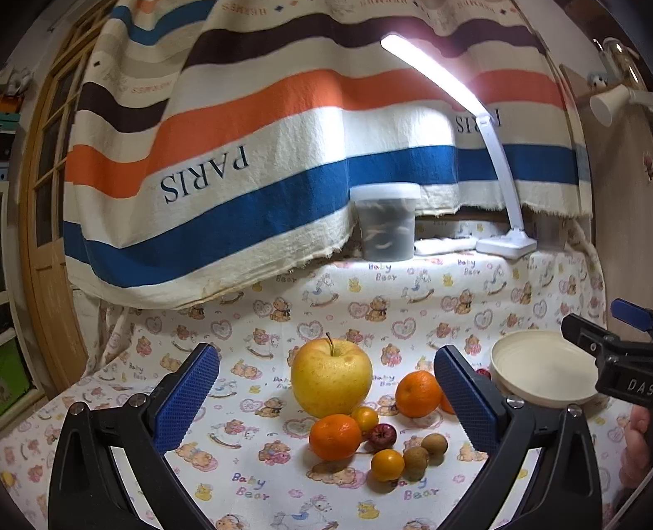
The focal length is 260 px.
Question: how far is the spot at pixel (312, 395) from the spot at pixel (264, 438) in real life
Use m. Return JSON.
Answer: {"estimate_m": 0.069}

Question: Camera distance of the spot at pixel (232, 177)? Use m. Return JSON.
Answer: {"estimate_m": 0.290}

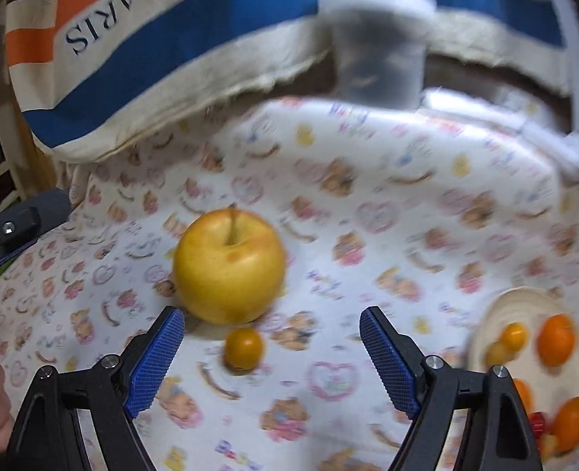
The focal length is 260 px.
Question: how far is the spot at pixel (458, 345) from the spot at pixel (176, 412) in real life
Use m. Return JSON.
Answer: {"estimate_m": 0.227}

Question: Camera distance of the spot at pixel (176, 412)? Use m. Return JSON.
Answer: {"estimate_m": 0.134}

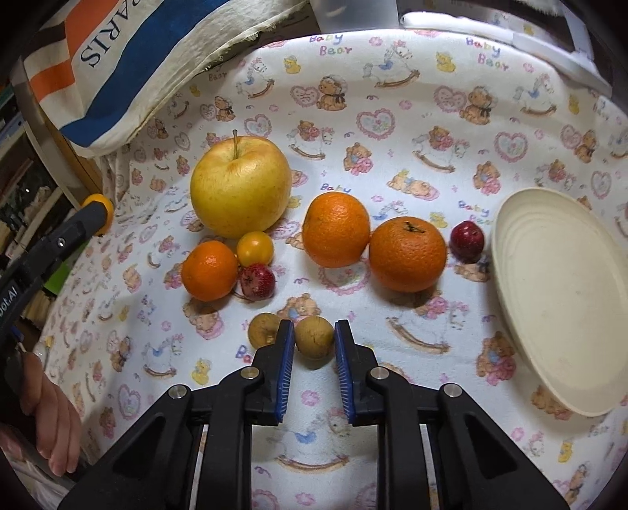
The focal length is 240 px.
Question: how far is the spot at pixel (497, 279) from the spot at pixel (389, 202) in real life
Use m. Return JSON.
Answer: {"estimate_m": 0.118}

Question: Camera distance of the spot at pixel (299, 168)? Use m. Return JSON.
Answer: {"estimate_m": 0.249}

